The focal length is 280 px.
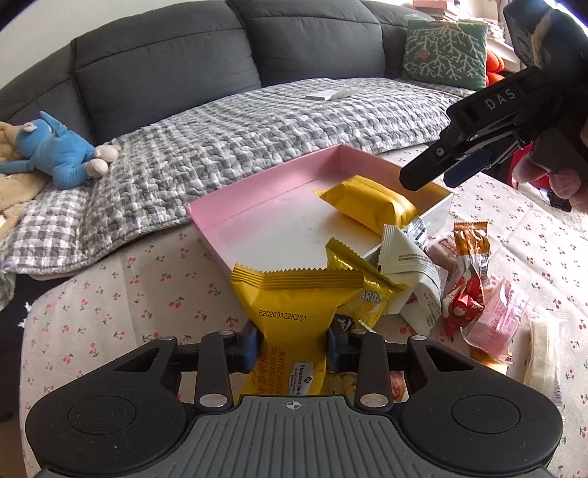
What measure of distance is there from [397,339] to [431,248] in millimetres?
107

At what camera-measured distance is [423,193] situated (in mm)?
313

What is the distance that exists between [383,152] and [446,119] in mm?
243

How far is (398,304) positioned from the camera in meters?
0.190

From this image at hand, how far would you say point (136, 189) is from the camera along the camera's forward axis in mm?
352

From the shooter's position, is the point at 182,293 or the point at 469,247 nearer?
the point at 469,247

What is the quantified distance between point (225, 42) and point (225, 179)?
66.2 cm

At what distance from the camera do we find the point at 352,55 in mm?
832

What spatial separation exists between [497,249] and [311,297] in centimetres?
27.4

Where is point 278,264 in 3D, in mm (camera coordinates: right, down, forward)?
(-17, 11, 281)

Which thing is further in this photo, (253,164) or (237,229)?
(253,164)

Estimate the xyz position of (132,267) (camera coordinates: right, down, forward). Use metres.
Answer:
(-0.205, 0.016, 0.304)

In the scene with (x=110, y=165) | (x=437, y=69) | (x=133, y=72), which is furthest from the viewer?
(x=437, y=69)

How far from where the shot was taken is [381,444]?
0.042 meters

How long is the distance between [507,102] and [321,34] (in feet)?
3.206

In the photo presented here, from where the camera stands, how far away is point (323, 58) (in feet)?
2.600

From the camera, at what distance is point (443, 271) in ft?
0.749

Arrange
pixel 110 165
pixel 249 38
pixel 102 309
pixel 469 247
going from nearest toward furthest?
pixel 469 247 < pixel 102 309 < pixel 110 165 < pixel 249 38

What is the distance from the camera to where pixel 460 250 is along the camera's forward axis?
0.726 feet

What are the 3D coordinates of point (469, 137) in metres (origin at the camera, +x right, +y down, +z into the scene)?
(0.089, -0.060, 0.111)

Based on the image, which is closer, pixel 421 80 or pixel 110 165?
pixel 110 165

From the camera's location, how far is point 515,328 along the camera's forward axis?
16.2 centimetres

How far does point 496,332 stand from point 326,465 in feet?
0.648
